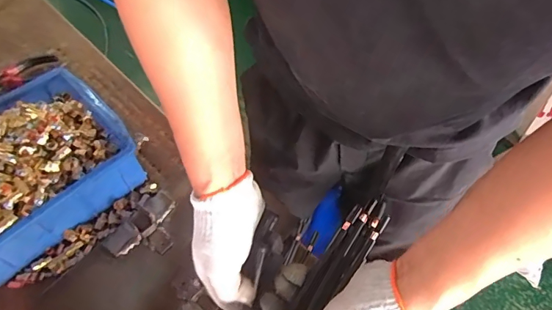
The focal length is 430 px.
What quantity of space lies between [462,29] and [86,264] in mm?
506

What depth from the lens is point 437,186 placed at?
0.549 metres

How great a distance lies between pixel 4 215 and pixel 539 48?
1.824ft

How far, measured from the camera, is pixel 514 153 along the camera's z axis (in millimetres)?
355

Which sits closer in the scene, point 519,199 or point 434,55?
point 434,55

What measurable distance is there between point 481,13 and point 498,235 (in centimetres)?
18.5

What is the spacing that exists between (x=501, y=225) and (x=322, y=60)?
0.201 meters

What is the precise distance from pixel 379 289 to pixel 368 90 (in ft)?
0.575

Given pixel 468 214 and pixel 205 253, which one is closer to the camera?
pixel 468 214

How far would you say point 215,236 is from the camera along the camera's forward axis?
400mm

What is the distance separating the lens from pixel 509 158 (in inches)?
14.02

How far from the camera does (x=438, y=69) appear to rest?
0.994 ft

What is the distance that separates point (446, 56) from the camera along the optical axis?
0.944ft

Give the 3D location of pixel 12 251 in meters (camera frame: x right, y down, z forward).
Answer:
(-0.307, 0.115, 0.529)

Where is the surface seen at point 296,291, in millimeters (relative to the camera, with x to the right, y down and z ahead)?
(23, 140, 432)

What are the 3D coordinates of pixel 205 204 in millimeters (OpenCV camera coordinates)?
(-63, 47, 404)

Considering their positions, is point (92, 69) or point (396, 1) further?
point (92, 69)

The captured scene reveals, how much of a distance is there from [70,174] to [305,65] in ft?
1.153

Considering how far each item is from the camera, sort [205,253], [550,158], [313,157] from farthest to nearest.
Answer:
[313,157]
[205,253]
[550,158]

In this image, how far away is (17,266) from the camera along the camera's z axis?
0.556 m

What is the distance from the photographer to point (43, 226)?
54.1cm

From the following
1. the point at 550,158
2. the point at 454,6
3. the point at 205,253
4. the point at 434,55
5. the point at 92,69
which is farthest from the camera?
the point at 92,69

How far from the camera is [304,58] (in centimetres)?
37.4
